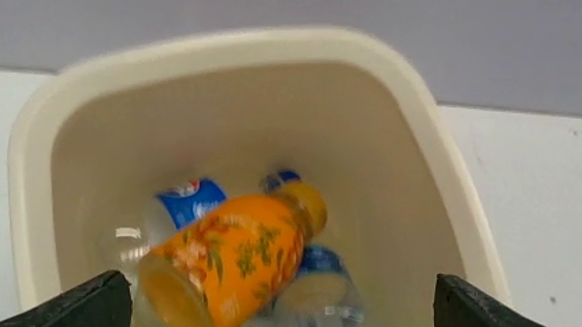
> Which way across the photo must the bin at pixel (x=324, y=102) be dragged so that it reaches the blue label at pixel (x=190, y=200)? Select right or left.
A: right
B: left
B
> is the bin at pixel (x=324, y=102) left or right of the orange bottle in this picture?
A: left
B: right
B
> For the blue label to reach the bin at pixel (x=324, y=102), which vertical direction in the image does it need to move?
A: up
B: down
A
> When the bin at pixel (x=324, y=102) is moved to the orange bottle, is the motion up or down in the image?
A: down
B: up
A
